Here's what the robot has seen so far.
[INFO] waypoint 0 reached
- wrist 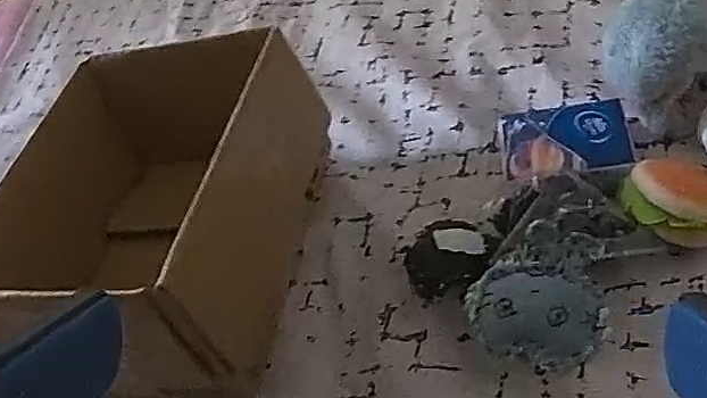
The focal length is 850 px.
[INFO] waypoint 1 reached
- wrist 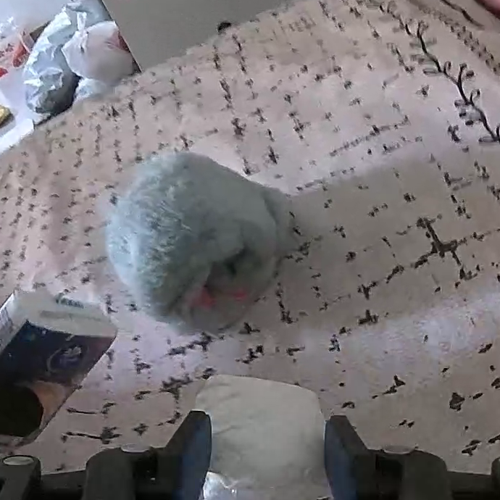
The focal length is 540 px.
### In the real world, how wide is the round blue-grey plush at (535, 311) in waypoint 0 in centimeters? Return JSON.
{"answer_cm": 4.2}

